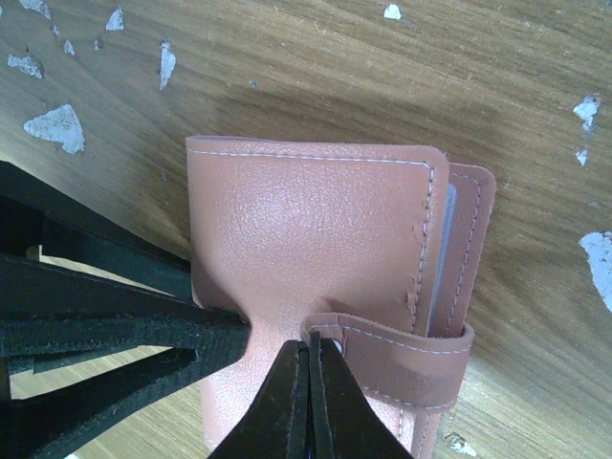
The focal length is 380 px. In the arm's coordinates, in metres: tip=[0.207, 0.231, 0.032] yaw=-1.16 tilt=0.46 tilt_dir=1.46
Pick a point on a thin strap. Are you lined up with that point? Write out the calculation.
Thin strap: at (402, 367)
Going straight down, the gripper lands at: (340, 318)
Offset right in the image ≈ 0.022 m
Offset up in the image ≈ 0.000 m
Image right, in the arm's axes = (cos(yaw), sin(yaw)) = (cos(-1.16), sin(-1.16)) = (0.399, -0.917)
Image up, in the arm's axes = (-sin(yaw), cos(yaw)) = (0.917, 0.399)
Move = offset right × image right + offset up × image up = 0.022 × (0.399, -0.917) + 0.000 × (0.917, 0.399) = (0.009, -0.020) m
Target = tip + move = (0.207, 0.231) + (0.009, -0.020) = (0.216, 0.211) m
Distance to move = √(0.009² + (-0.020)²) = 0.022 m
Lined up (within 0.02 m)? 0.022 ≥ 0.02, so no
